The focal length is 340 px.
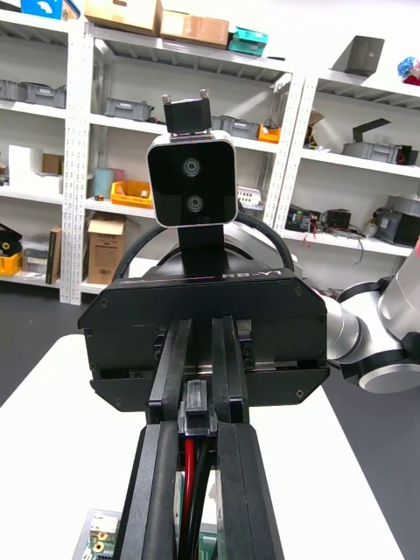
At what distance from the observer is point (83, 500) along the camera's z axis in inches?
20.94

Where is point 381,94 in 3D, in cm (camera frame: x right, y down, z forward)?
(120.3, -127.4, 234.9)

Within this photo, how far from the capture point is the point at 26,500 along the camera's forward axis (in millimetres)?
516

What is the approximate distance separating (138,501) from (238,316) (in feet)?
0.350

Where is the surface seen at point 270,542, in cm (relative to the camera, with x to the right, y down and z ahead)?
(1.3, 5.2, 6.7)

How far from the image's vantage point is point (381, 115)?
255.9cm

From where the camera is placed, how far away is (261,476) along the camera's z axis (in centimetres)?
8.2

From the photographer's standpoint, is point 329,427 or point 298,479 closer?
point 298,479

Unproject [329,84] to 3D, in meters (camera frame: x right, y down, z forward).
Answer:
(0.827, -1.316, 2.299)

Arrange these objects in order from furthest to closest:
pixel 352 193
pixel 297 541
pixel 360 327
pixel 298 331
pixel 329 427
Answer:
pixel 352 193, pixel 329 427, pixel 297 541, pixel 360 327, pixel 298 331

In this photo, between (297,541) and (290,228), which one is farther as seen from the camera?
(290,228)

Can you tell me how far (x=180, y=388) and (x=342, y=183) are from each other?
3022 mm

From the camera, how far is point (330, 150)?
2.596 m

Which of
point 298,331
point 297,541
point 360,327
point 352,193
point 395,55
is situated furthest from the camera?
point 352,193

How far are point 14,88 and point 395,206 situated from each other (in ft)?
9.436

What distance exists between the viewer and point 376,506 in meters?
0.610

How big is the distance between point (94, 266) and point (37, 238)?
535 mm

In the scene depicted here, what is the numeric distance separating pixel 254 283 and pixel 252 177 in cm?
271.3

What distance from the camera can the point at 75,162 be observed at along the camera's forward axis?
2.344 meters

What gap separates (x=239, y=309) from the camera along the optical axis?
0.562 feet

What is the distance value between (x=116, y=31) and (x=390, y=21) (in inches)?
69.33

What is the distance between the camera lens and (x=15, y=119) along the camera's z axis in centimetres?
249.5

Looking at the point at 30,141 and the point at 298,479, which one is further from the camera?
the point at 30,141
